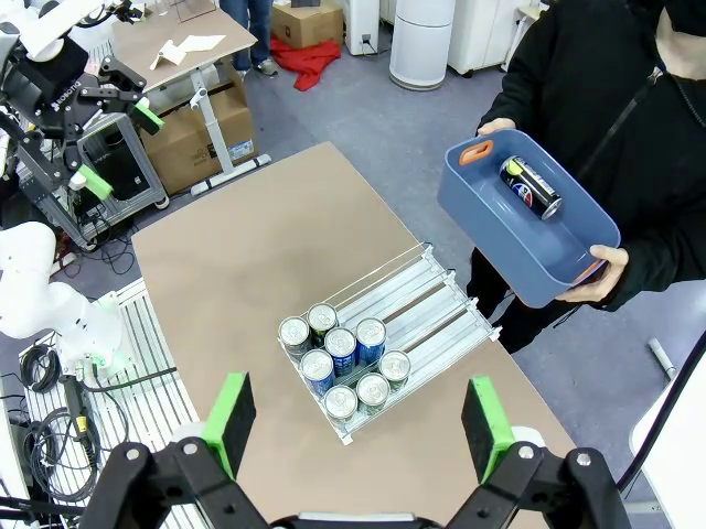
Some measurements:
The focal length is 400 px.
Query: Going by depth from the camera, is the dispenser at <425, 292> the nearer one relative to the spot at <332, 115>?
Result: yes
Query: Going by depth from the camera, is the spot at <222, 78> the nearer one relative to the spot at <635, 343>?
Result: no
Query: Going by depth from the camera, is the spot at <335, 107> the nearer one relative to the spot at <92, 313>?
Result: no
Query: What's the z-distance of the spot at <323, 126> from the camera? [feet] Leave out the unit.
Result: 7.7
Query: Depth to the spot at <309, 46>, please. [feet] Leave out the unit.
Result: 8.6
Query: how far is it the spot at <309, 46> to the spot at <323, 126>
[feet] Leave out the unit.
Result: 2.8
